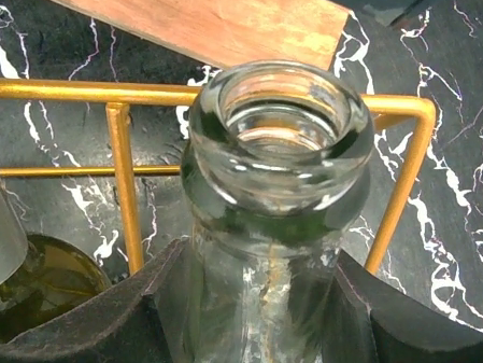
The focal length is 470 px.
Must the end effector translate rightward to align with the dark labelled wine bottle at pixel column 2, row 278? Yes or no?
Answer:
no
